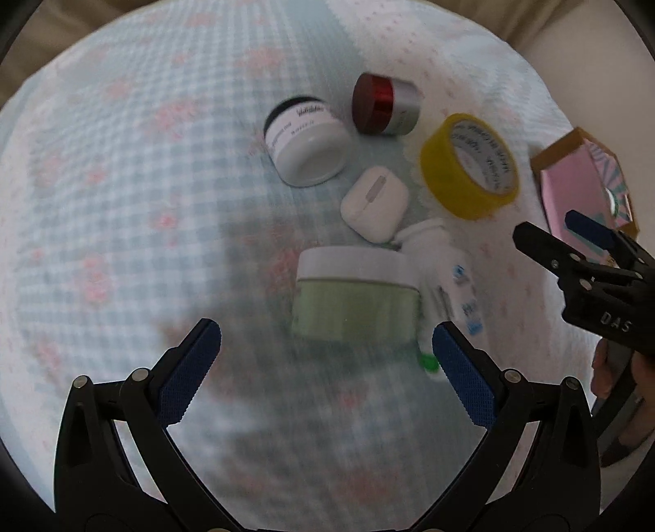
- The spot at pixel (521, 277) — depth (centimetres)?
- Maybe 19.3 centimetres.
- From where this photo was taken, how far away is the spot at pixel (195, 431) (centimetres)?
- That's 11.6 centimetres.
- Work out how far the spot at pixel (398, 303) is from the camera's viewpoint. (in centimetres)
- The camera is 11.6 centimetres from the spot at pixel (398, 303).
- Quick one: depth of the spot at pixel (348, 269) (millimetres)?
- The depth is 115 millimetres.
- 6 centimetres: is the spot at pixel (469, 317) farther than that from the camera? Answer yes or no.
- Yes
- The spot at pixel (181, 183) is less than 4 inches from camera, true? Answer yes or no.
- No
